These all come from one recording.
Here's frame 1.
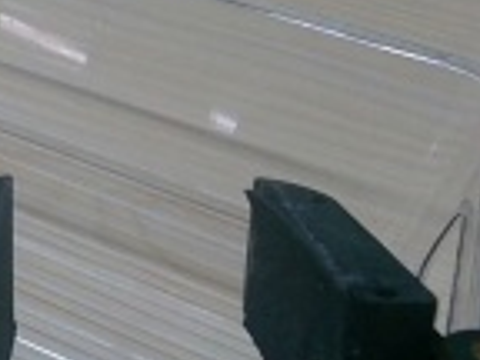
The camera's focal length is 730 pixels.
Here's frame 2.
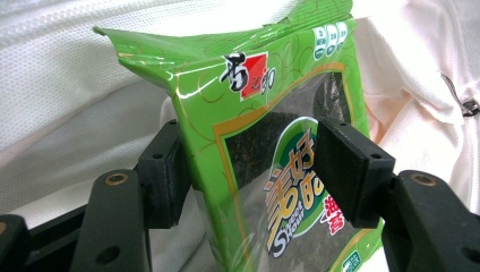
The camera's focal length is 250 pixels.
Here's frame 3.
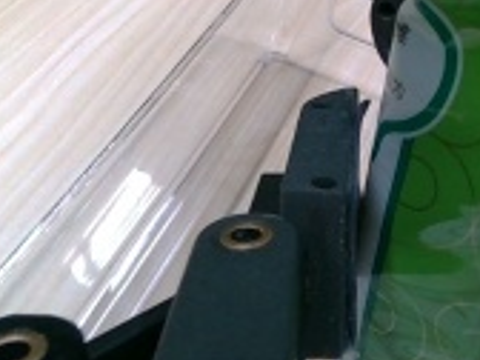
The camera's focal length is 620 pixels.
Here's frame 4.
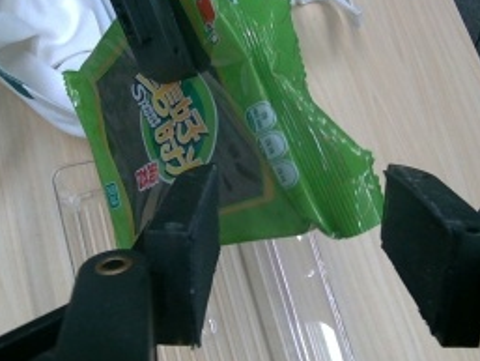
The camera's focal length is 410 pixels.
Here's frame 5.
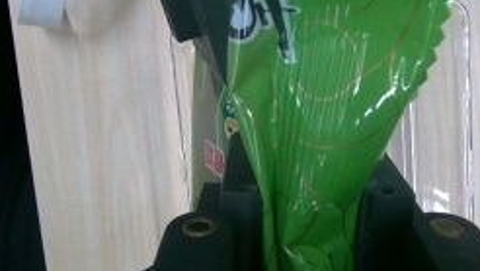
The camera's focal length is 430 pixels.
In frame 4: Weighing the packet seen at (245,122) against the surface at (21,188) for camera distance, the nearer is the packet seen at (245,122).
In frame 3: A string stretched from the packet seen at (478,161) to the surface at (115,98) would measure 0.314 metres.
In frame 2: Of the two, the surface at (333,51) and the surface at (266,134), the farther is the surface at (333,51).
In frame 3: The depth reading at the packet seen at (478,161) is 0.072 metres.
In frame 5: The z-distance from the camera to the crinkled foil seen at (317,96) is 0.072 metres.
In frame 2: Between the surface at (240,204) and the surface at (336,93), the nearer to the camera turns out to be the surface at (240,204).
